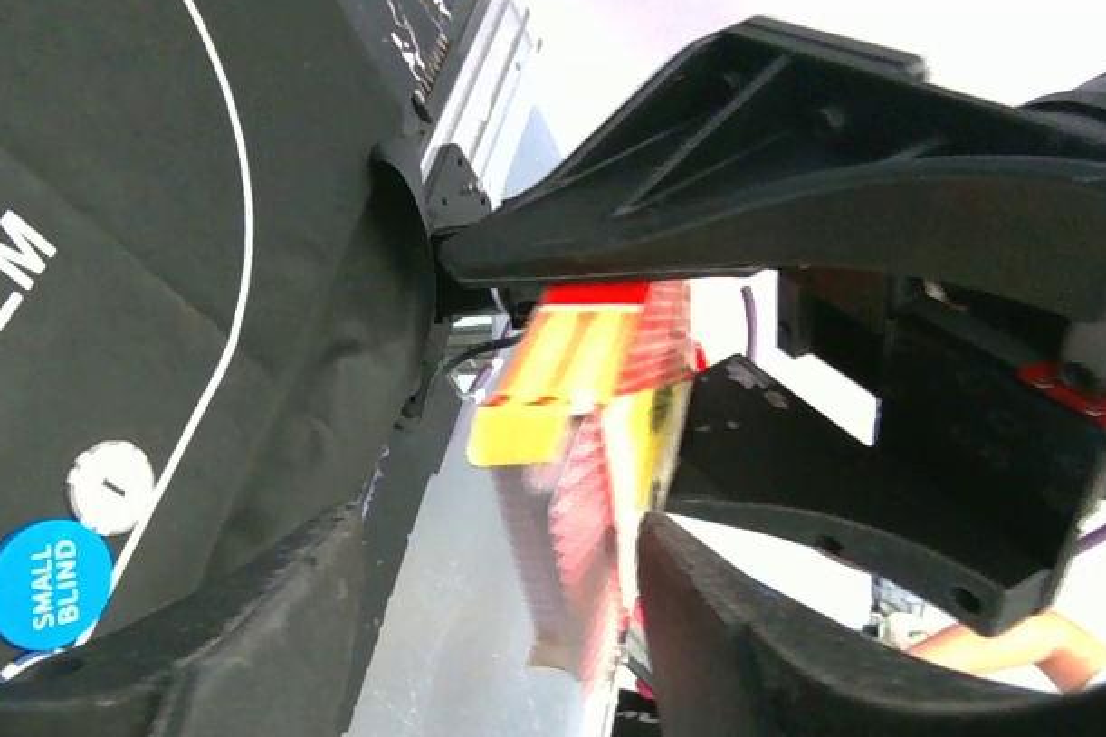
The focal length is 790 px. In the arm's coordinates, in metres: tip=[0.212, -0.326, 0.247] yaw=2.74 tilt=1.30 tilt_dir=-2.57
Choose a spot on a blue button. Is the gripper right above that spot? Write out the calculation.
Blue button: at (49, 564)
Where the gripper would land: (494, 518)
Gap right in the picture ≈ 0.060 m, ignoring height (the point only appears left of the landing spot because of the viewpoint)
Gap up in the picture ≈ -0.030 m
Picture right, in the arm's axes = (cos(yaw), sin(yaw)) = (cos(2.74), sin(2.74)) = (-0.920, 0.391)
Picture up, in the arm's axes = (-sin(yaw), cos(yaw)) = (-0.391, -0.920)
Move = gap right × picture right + gap up × picture up = 0.060 × (-0.920, 0.391) + (-0.030) × (-0.391, -0.920) = (-0.043, 0.051) m
Goal = tip + move = (0.212, -0.326) + (-0.043, 0.051) = (0.169, -0.275) m
Distance to move = √((-0.043)² + 0.051²) = 0.067 m
Lined up (within 0.02 m)? 0.067 ≥ 0.02, so no
